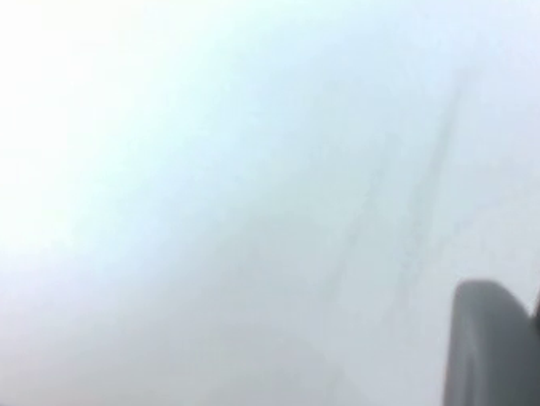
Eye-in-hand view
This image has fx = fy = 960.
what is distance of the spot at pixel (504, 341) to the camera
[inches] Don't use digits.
four inches
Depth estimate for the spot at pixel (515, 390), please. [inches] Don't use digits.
four inches
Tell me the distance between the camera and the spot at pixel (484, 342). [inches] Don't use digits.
four inches
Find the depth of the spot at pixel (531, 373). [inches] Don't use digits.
four inches
